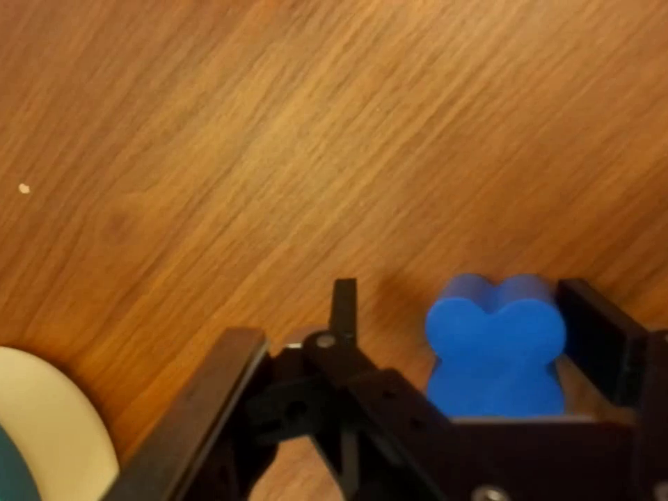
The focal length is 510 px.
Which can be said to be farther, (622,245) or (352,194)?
(352,194)

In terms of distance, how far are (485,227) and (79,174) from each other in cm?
17.2

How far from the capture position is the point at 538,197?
17.2cm

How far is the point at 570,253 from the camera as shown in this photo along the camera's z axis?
0.17 m

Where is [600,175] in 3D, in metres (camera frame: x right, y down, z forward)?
(0.089, -0.025, 0.165)

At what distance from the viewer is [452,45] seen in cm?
17.6

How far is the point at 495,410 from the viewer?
14.1 cm

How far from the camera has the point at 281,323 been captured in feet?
0.69

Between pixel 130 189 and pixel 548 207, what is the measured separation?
168 mm

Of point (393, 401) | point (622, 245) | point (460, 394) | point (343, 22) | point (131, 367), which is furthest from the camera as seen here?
point (131, 367)

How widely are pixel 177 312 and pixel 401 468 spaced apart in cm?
16.4

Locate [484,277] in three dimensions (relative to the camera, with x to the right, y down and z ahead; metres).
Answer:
(0.055, 0.010, 0.181)

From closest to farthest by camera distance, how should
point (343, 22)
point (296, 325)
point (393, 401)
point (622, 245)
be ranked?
1. point (393, 401)
2. point (622, 245)
3. point (343, 22)
4. point (296, 325)

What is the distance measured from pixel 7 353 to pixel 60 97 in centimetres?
11.2

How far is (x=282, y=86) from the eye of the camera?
0.646 ft

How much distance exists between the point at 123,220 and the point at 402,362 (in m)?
0.13

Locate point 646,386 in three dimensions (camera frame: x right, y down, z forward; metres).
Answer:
(0.058, 0.025, 0.091)

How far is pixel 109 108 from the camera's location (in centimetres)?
22.1

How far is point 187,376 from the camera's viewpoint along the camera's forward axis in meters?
0.23

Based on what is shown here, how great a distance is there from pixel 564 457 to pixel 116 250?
199 millimetres

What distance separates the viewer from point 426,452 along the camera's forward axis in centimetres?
7.7

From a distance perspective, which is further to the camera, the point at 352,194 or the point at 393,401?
the point at 352,194

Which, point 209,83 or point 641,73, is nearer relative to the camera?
point 641,73
